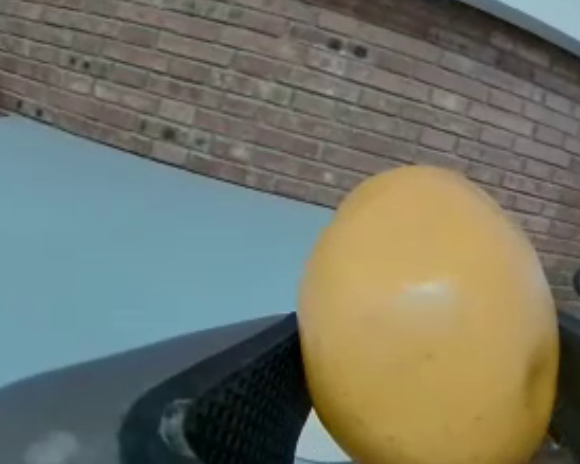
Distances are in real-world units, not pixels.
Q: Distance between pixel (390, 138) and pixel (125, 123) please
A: 77.2 cm
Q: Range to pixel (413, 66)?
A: 74.9 cm
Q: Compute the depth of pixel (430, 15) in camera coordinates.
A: 69.1 cm
